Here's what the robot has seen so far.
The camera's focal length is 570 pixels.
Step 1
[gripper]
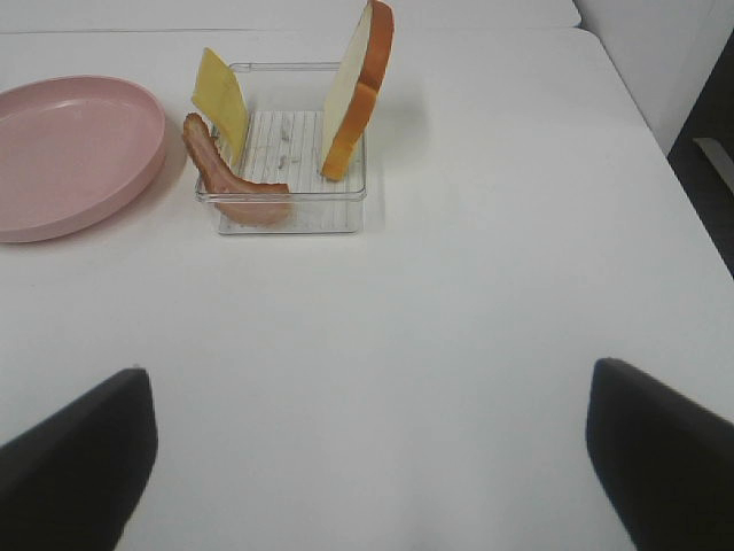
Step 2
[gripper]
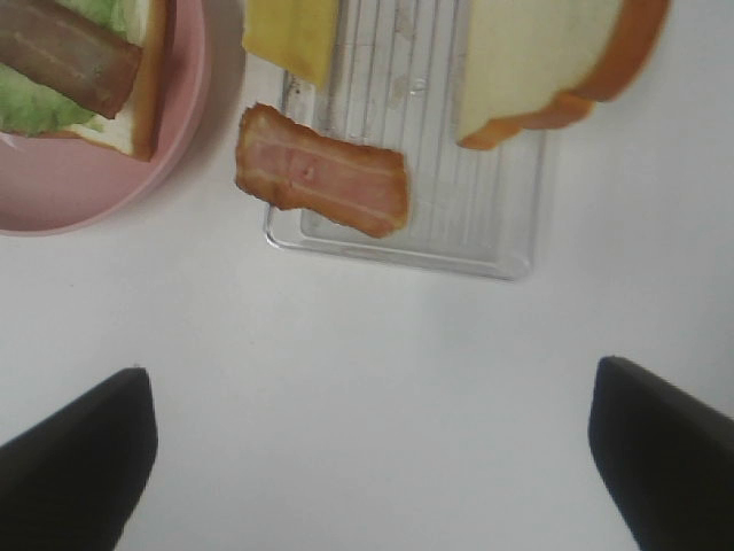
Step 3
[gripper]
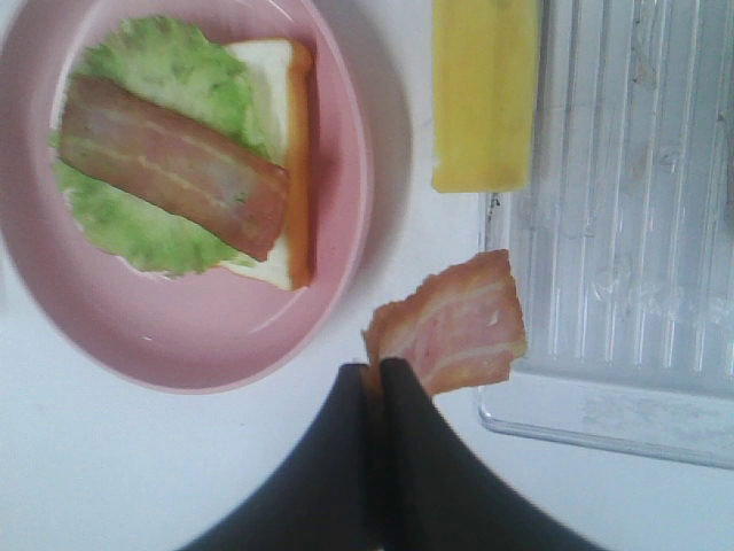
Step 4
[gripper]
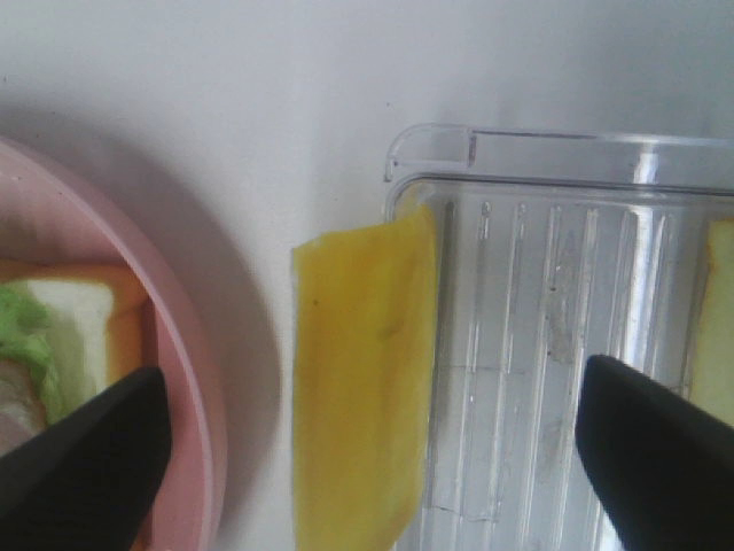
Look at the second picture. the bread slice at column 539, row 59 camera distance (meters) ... 0.240
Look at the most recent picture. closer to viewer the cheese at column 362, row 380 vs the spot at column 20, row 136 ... cheese at column 362, row 380
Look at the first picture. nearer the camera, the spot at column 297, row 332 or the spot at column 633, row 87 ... spot at column 297, row 332
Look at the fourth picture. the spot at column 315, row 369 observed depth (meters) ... 0.123
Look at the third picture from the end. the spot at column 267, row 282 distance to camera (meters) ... 0.338
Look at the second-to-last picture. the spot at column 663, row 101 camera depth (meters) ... 0.225
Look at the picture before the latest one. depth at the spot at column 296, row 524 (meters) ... 0.066
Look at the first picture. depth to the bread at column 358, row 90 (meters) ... 0.443
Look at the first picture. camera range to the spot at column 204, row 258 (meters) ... 0.463
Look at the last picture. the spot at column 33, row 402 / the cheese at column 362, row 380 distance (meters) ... 0.113
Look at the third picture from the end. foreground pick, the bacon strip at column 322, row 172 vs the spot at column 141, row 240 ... bacon strip at column 322, row 172
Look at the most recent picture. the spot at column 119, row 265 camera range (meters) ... 0.191
